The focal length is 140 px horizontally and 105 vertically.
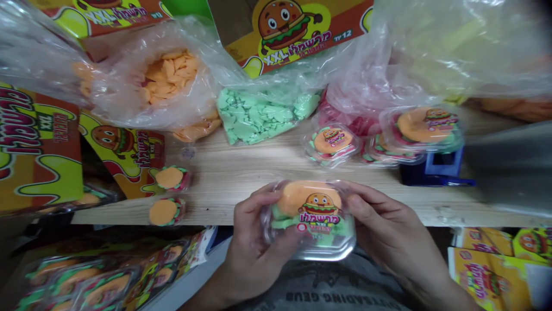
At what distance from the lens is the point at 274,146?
1.074 feet

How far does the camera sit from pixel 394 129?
0.18 metres

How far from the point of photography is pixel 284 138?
0.33m

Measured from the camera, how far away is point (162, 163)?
0.35m

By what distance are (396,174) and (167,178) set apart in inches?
18.97

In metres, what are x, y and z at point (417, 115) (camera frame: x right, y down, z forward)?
(0.168, -0.063, 0.163)

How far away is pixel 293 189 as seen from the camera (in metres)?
0.13

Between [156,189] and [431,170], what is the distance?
1.813 feet

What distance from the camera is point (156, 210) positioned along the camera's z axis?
28.3 cm

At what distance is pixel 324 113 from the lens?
11.63 inches

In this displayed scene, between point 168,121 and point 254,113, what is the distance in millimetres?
166

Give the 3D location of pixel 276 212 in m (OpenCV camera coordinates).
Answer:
(-0.003, 0.072, 0.128)

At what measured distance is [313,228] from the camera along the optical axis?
0.10 metres

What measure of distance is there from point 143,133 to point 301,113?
1.257 feet

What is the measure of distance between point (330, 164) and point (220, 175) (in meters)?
0.26

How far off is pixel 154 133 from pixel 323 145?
1.421 feet

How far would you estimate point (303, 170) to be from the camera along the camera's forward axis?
0.991ft

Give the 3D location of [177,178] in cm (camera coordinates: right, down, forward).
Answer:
(-21.9, 6.9, 29.2)
